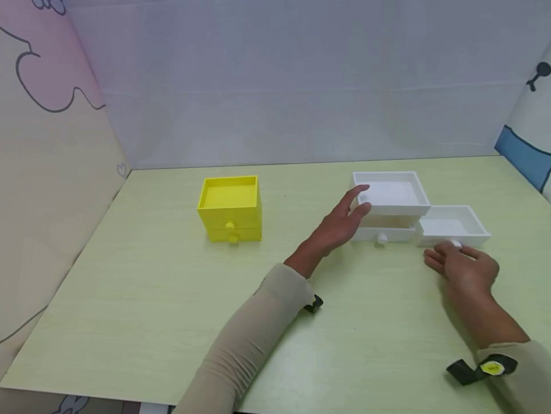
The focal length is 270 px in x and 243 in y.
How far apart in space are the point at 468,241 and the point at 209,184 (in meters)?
0.487

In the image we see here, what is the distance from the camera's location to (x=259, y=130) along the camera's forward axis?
636 mm

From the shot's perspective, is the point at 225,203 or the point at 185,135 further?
the point at 185,135

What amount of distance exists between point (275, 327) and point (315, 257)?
12.9cm

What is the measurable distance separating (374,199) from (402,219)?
0.281 ft

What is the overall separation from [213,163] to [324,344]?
51.0 centimetres

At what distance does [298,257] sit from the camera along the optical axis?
0.435m

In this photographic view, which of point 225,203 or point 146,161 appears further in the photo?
point 146,161

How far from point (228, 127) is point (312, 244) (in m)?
0.372

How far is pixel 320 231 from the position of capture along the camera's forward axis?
45.4cm

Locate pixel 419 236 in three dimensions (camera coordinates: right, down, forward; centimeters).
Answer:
(26.5, 6.0, 54.4)

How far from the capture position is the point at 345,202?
0.494 m

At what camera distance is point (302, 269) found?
0.434 meters

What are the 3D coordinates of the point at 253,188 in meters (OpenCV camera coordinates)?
(-0.043, -0.041, 0.532)

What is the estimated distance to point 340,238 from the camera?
44.4 cm

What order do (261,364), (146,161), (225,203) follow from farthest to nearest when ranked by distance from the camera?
1. (146,161)
2. (225,203)
3. (261,364)

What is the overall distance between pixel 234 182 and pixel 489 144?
2.070 feet

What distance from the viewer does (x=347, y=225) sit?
0.451 metres

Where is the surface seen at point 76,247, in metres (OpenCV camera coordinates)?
(-0.433, 0.097, 0.551)

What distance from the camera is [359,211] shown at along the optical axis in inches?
18.62

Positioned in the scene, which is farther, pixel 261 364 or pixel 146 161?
pixel 146 161

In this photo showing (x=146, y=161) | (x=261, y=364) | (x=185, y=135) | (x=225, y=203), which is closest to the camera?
(x=261, y=364)

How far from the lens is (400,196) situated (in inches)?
19.85
